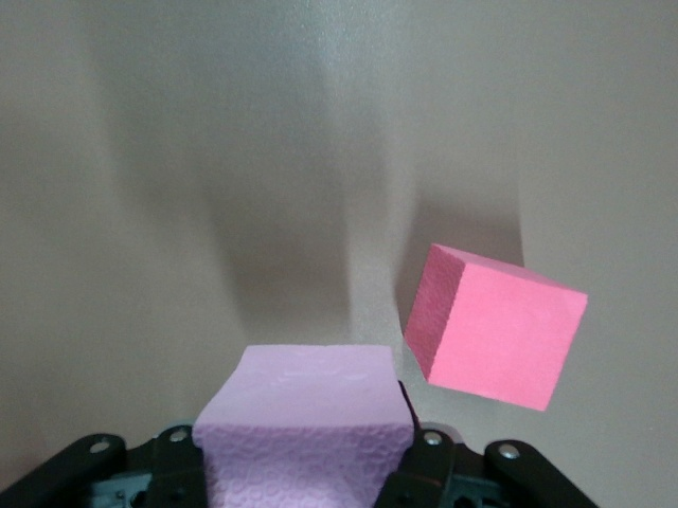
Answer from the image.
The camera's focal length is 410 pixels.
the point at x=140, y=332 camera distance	24.0 cm
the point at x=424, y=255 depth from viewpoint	23.8 cm
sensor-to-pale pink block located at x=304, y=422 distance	10.9 cm
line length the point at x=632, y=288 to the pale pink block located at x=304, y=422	23.2 cm
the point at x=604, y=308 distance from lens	24.8 cm
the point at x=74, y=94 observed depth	21.4 cm
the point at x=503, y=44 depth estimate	21.8 cm
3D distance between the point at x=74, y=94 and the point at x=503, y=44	22.9 cm
